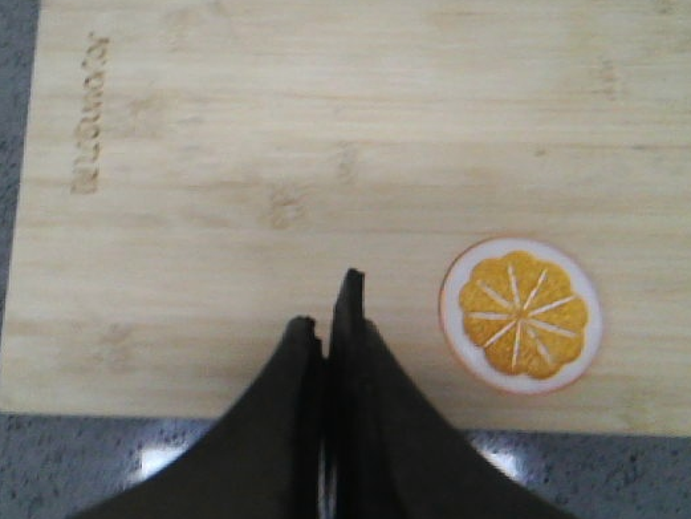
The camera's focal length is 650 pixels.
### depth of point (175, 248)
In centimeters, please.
25.3

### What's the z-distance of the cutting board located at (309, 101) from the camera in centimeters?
26.2

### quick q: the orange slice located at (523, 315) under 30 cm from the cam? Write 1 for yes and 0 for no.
1

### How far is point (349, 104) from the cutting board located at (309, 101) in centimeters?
1.6

